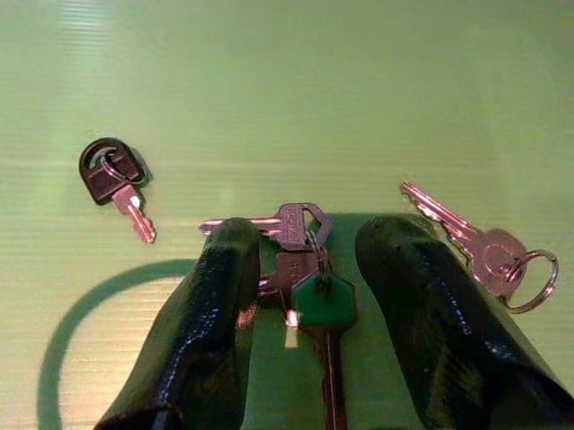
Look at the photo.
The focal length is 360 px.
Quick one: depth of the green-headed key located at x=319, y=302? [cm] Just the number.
11.5
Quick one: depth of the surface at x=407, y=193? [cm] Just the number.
14.1
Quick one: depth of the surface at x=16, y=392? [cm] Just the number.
10.6
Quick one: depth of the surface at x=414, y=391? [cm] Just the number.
8.2
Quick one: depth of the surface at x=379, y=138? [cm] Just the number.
15.0
